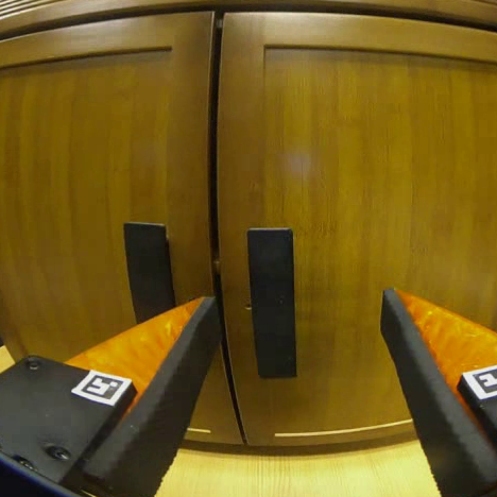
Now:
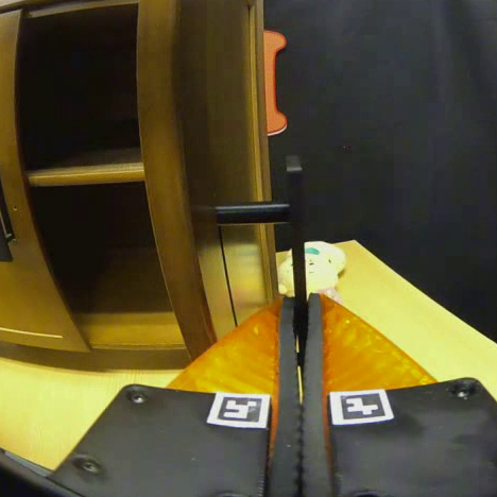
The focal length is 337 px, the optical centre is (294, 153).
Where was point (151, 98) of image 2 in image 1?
moved
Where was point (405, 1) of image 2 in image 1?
out of view
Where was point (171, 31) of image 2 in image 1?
moved
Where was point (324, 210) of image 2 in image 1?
hidden
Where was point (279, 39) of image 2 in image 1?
hidden
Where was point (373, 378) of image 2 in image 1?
on the gripper
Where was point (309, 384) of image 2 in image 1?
on the gripper
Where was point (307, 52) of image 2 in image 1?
hidden
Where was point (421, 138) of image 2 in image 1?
out of view
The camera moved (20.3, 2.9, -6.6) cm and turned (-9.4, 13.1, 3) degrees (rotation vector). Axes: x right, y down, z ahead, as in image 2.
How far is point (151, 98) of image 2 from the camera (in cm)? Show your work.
In image 1: it moved, so can't triangulate
Estimated depth ≈ 12.6 cm
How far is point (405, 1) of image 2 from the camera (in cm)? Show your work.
In image 1: out of view, so can't triangulate
Estimated depth ≈ 102.3 cm
